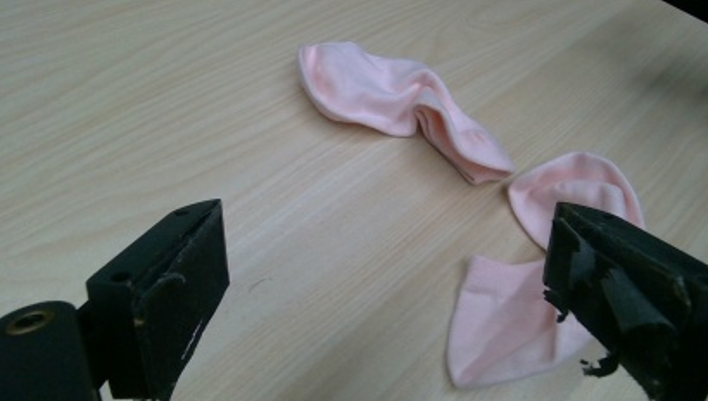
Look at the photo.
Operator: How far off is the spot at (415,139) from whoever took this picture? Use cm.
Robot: 24.0 cm
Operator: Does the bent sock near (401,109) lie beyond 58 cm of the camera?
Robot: no
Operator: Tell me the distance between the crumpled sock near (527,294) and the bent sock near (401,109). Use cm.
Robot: 13.0 cm
